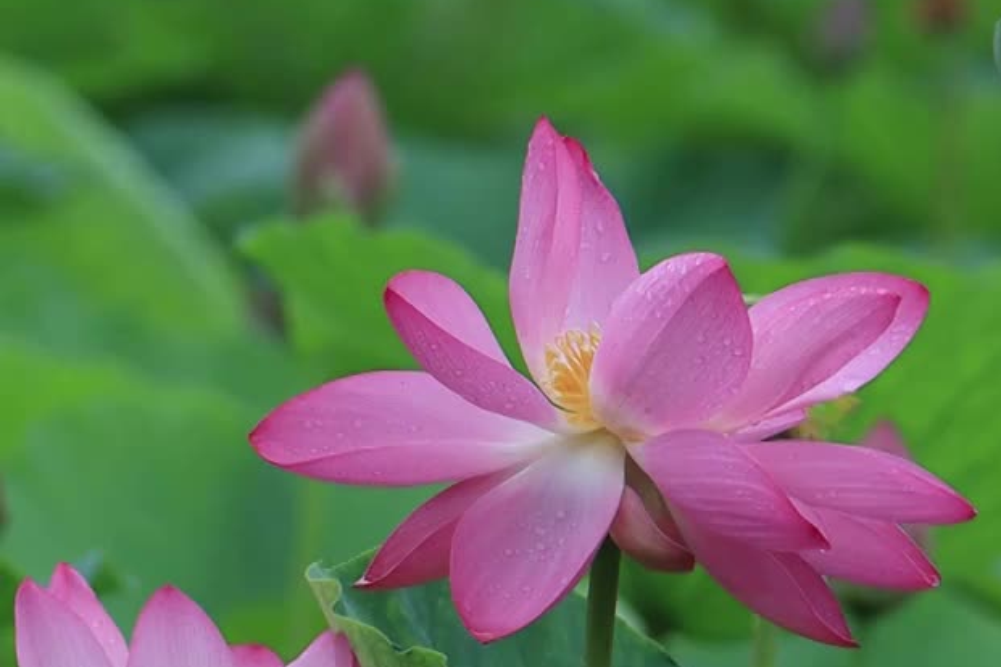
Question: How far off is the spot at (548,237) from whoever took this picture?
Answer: The range from the camera to the spot at (548,237) is 137.0 centimeters.

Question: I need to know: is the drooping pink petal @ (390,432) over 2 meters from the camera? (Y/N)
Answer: N

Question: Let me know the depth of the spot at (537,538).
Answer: The z-distance from the camera to the spot at (537,538) is 130.7 centimeters.

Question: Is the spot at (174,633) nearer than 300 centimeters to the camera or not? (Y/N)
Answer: Y

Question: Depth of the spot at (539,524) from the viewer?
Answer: The spot at (539,524) sits 131.0 centimeters from the camera.

